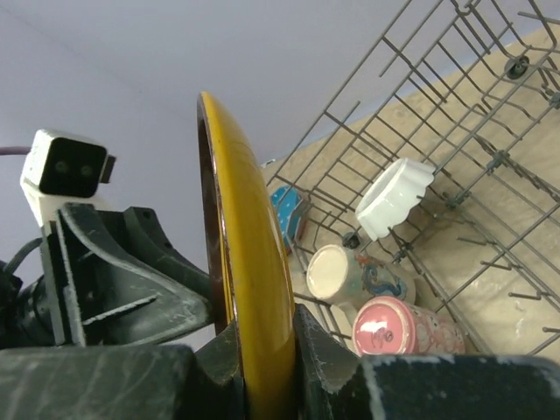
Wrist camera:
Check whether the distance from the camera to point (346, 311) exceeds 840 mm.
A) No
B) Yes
A)
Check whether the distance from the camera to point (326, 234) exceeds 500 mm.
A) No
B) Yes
B)
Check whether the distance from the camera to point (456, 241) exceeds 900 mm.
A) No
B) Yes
A)
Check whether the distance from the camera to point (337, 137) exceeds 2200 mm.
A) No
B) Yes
A)
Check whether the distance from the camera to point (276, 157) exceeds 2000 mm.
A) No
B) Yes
A)
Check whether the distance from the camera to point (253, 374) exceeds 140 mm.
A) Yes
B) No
B)
